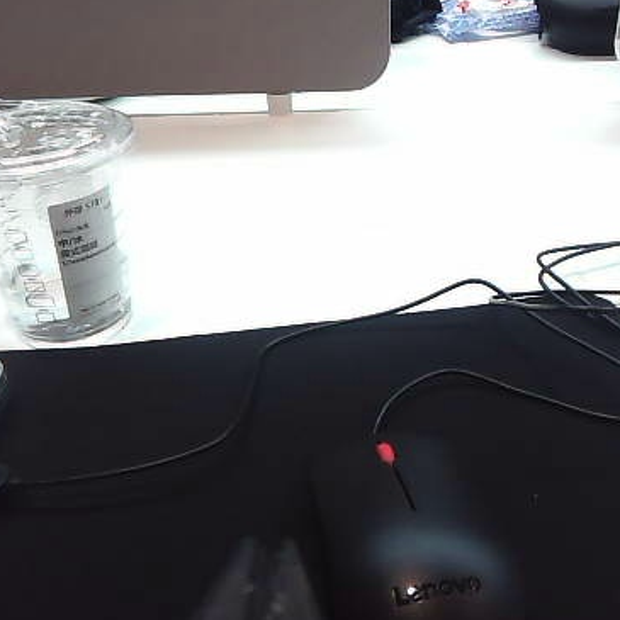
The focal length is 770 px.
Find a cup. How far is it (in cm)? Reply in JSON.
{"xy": [26, 165], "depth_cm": 34.0}
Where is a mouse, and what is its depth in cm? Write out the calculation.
Position in the image: (427, 598)
Edges: (326, 572), (508, 546)
Size in the image = √((508 − 326)² + (572 − 546)²) = 184 px
Physical size ≈ 5.9 cm
Depth = focal length × physical size / size in the image = 770 × 5.9 / 184 = 24.7 cm
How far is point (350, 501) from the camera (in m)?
0.27
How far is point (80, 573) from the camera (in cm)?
26.8
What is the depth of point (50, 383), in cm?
35.9
